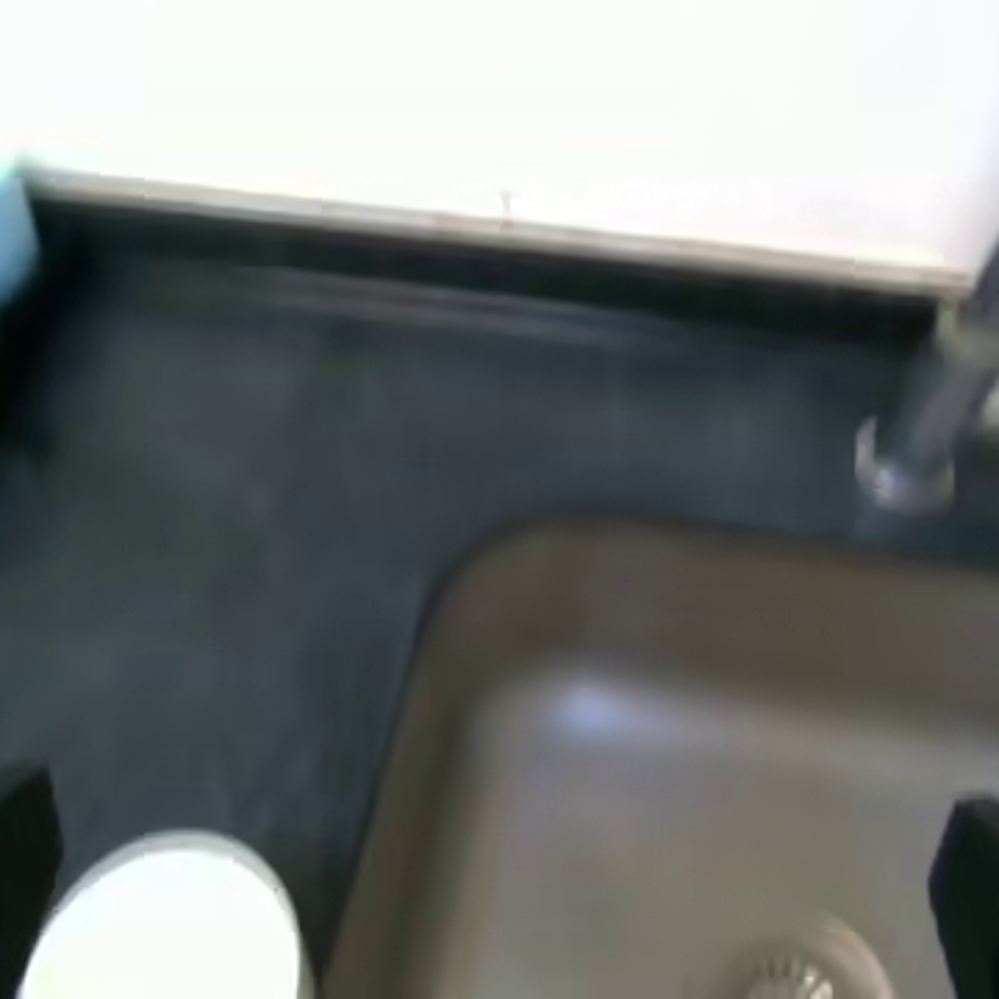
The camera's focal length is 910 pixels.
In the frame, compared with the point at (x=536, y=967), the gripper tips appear higher.
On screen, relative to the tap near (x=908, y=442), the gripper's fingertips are lower.
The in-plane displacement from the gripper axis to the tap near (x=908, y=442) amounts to 19.8 cm to the right and 11.0 cm down.
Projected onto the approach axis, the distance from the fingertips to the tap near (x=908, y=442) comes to 34.1 cm.
